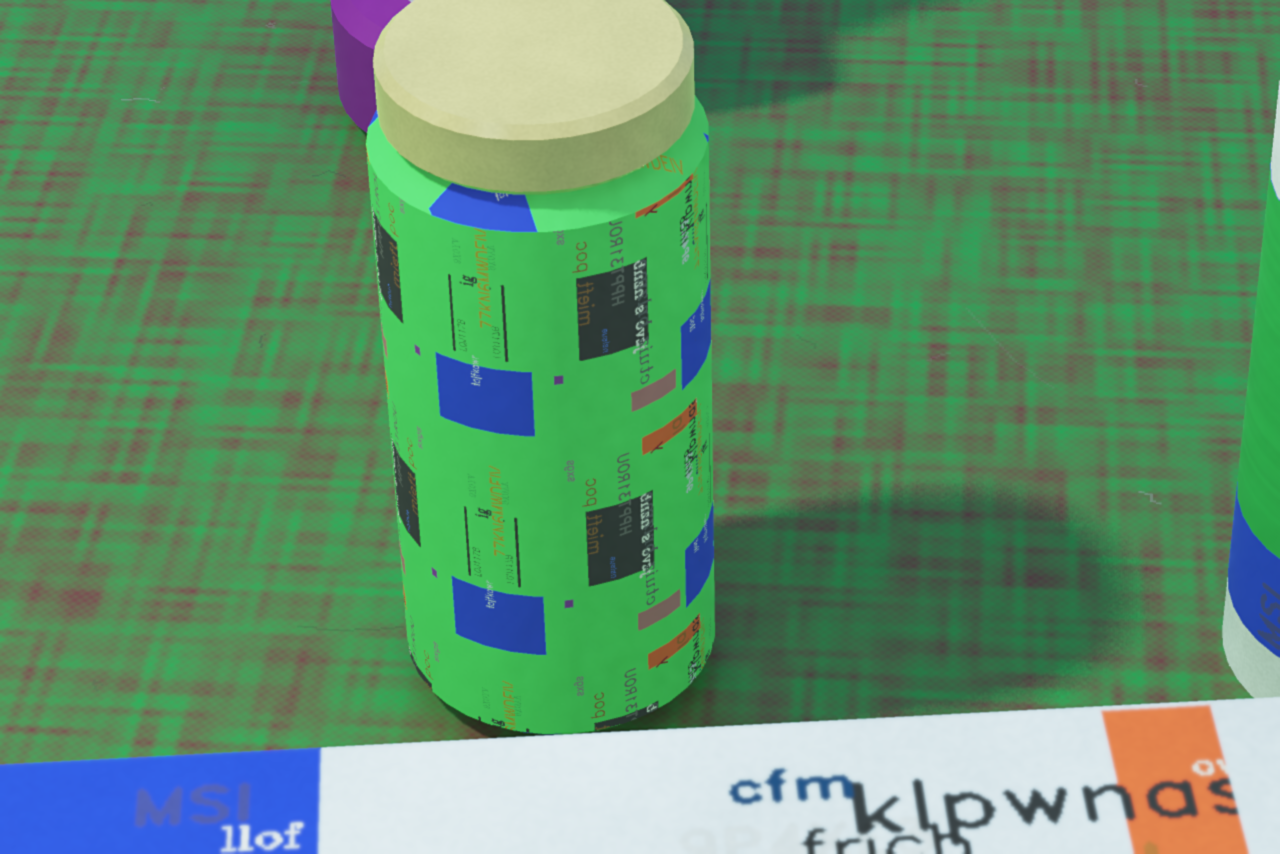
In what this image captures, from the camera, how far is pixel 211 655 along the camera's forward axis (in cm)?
74.2

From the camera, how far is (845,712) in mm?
724

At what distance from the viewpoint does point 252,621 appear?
0.75 metres

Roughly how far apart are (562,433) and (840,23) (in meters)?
0.30

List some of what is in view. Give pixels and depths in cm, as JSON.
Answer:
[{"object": "jar", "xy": [547, 353], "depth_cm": 65.3}]

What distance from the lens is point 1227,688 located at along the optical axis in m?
0.73

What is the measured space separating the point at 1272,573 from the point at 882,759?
407 millimetres

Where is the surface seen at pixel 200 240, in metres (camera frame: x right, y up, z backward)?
(-0.106, 0.045, -0.861)

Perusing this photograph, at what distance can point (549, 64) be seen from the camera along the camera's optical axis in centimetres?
64.3

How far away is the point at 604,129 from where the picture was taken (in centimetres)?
63.0

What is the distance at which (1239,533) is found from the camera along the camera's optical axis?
71.4cm

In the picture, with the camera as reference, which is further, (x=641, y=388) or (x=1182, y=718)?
(x=641, y=388)

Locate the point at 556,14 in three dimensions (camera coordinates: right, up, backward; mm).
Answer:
(-15, 76, -657)

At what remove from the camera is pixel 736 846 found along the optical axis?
0.30 m

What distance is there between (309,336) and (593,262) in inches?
7.83

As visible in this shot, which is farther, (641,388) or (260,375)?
(260,375)

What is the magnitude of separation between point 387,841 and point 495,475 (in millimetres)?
371

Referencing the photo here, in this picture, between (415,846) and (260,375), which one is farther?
(260,375)
